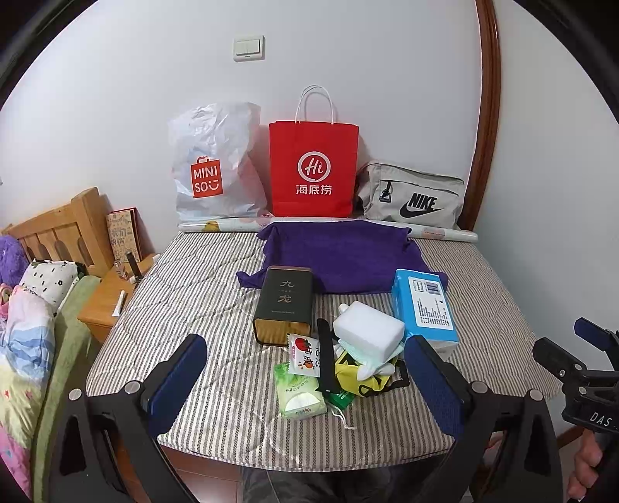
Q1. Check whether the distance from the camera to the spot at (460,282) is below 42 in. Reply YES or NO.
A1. YES.

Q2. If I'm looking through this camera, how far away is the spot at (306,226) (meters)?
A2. 0.577 m.

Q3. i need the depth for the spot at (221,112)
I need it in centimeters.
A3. 46.1 cm.

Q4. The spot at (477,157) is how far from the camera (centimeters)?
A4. 62.0 cm.

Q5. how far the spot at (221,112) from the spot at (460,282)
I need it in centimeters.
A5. 70.5 cm.

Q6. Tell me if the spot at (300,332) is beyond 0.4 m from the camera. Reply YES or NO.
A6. NO.

